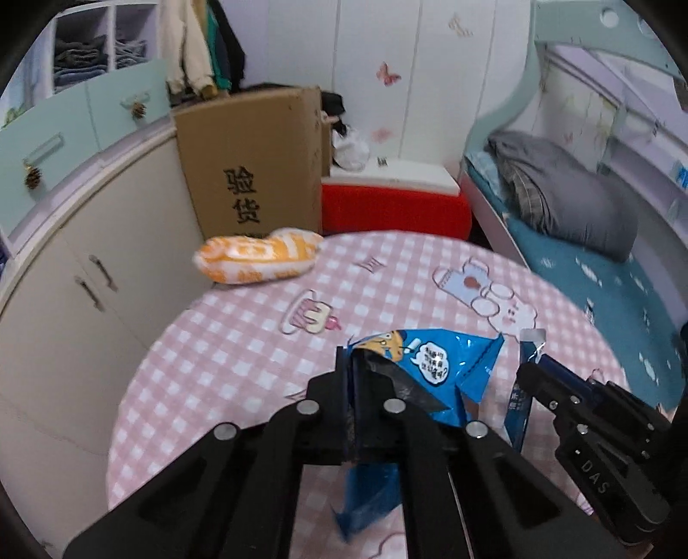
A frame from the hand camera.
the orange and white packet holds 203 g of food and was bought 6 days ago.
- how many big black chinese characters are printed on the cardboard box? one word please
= two
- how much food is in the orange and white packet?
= 203 g
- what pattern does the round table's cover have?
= it has a pink and white gingham check with cartoon pictures on it.
- Determine whether the orange-and-white snack bag seen at 257,260 or the red chest seen at 396,206 is closer to the camera.
= orange-and-white snack bag
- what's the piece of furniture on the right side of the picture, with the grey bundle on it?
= it's a bed with a blue-green sheet.
